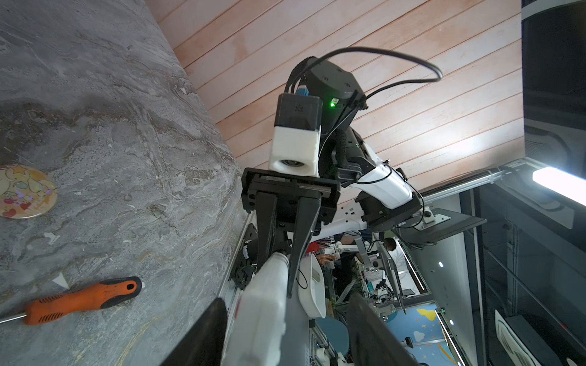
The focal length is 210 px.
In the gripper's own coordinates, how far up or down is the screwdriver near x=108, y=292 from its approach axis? 12.5 cm down
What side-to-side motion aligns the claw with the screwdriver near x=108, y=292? 21.0 cm to the left
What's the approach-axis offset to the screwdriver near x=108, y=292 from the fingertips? roughly 10.8 cm
